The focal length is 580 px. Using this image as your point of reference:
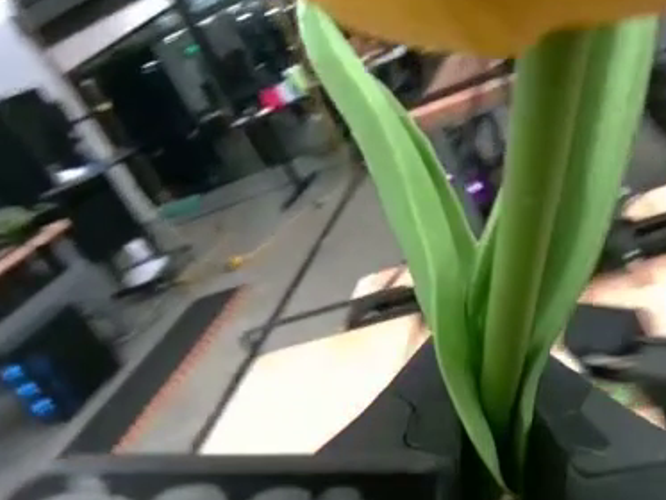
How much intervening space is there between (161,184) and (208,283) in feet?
5.485

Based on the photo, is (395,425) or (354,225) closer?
(395,425)

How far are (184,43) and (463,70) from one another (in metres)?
3.333

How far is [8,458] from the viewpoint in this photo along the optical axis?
3.119 metres

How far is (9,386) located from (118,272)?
4.296ft

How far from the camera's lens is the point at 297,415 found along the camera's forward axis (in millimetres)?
529

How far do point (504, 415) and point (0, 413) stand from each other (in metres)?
3.816

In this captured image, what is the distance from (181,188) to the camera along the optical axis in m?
5.397

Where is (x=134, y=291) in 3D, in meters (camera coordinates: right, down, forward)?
(-1.316, 0.284, 4.189)

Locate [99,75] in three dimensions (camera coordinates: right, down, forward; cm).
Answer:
(-187.7, -142.8, 505.3)

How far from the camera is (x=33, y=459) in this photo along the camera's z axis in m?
2.966

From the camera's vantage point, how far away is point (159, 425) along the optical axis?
269.2cm

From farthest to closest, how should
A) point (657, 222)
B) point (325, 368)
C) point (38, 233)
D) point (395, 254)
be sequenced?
point (38, 233), point (395, 254), point (657, 222), point (325, 368)

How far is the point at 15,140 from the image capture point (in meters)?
3.993

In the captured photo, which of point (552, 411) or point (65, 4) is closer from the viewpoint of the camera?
point (552, 411)

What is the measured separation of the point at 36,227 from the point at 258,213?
5.820 ft

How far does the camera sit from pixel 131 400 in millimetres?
3041

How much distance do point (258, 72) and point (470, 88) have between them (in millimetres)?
3196

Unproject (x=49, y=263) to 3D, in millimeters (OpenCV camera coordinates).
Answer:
(-1584, 75, 3569)

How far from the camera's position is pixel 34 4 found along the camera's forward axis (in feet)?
16.254

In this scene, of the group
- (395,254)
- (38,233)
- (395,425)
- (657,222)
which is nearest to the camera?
(395,425)

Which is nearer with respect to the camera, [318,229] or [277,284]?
[277,284]

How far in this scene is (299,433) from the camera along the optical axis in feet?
1.661
